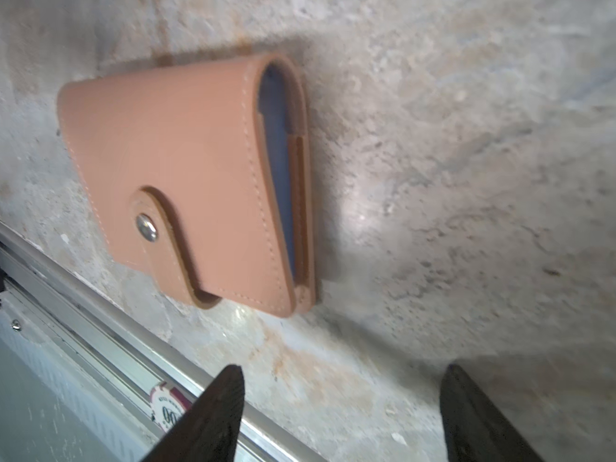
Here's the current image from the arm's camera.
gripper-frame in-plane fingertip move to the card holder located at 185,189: 48 mm left, then 47 mm up
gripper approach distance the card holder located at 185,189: 25 mm
